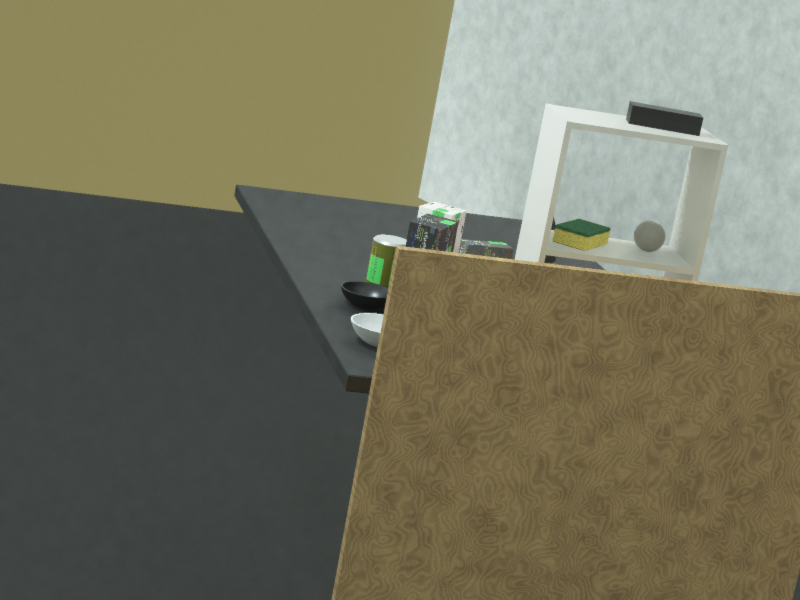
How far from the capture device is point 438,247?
3671mm

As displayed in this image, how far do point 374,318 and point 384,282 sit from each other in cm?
25.2

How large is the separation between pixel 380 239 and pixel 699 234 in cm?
65.7

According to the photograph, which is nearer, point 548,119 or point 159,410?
point 548,119

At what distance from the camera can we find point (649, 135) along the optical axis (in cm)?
334.5

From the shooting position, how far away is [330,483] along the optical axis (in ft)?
17.48

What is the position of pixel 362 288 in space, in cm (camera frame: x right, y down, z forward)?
(-7.2, -2.2, 374.1)

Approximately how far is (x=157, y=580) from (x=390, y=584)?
1.48 metres

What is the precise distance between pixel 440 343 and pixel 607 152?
4.97 metres

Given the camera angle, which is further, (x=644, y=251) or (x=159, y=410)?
(x=159, y=410)

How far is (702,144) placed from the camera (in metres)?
3.37

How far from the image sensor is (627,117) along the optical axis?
135.13 inches

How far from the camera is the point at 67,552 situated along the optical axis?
4.59m

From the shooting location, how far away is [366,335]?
11.264ft

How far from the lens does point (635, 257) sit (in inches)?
135.20

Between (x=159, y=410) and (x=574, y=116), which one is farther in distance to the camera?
(x=159, y=410)

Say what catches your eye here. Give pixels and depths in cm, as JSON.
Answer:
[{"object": "block", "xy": [664, 118], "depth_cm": 340.3}, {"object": "sponge", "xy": [581, 234], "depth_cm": 340.6}]

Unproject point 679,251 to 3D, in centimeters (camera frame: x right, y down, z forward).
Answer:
(50.3, -8.7, 351.5)
